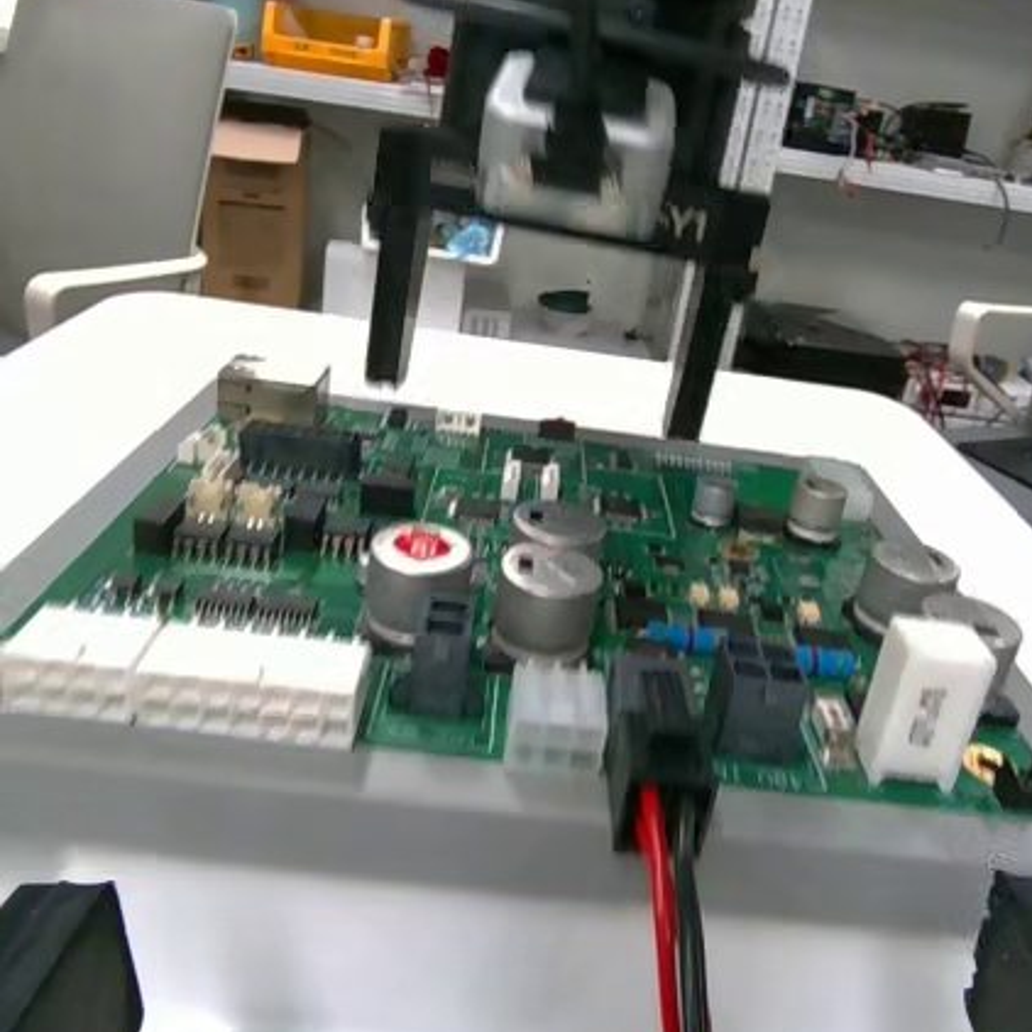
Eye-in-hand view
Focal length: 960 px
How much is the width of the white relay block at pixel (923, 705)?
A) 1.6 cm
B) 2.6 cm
A
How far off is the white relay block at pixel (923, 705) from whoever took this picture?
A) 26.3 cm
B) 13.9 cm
B
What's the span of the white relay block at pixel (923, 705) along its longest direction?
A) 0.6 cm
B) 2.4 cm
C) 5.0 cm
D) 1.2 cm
B
